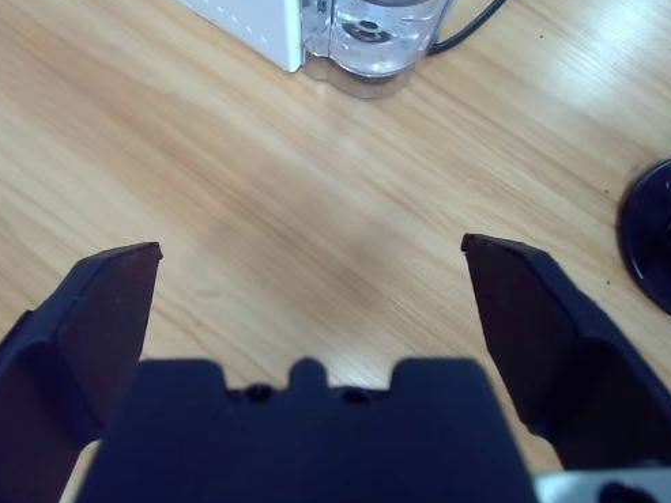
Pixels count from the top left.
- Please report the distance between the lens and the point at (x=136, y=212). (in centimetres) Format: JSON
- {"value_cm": 25.7}
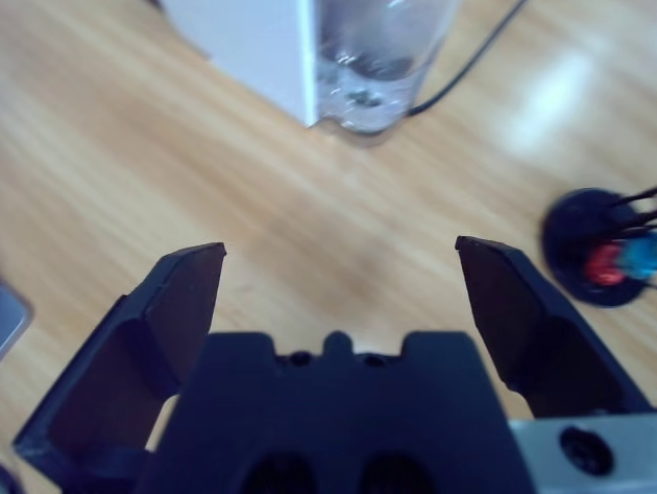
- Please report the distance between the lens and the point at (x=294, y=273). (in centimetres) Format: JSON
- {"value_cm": 26.9}
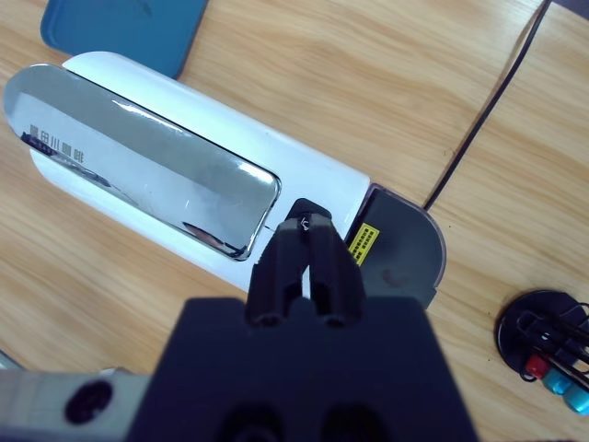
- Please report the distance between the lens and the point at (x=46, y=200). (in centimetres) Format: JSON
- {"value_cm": 40.1}
